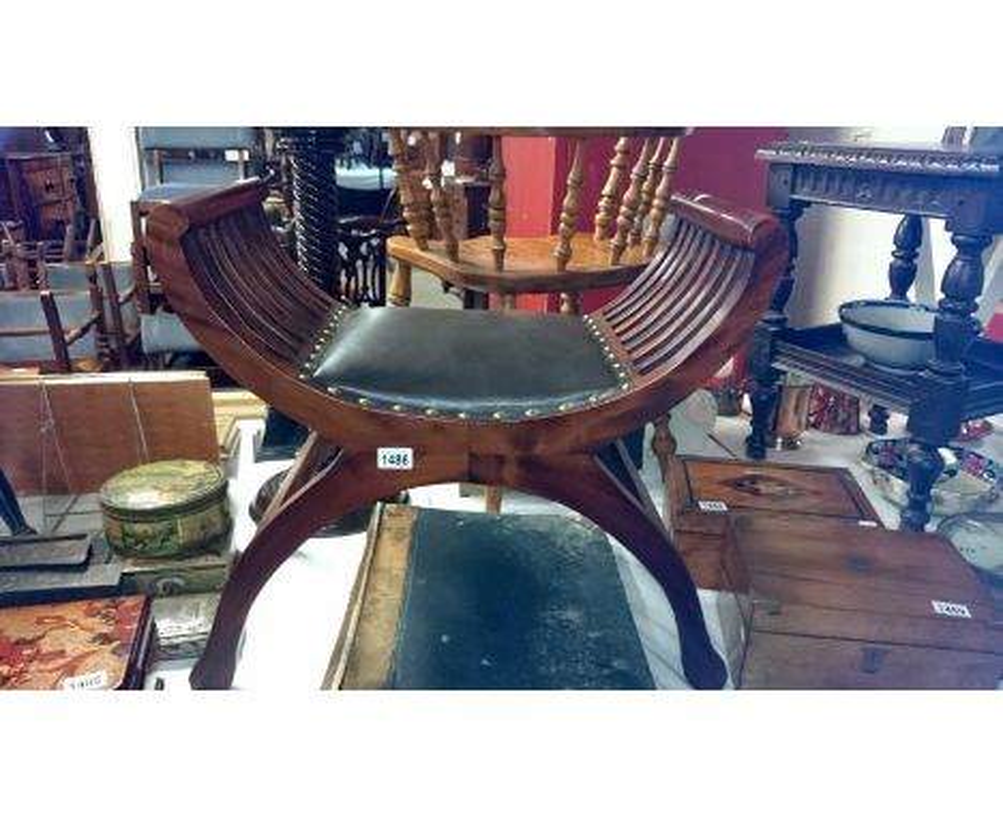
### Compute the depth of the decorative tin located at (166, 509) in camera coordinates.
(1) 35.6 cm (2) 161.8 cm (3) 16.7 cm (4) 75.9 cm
2

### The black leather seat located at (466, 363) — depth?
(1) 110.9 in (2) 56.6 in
2

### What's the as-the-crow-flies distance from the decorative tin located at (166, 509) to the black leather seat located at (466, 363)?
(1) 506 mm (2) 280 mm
1

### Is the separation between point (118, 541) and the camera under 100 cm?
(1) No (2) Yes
1

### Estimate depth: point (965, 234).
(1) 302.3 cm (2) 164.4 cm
2

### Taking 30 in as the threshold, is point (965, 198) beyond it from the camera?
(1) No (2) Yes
2

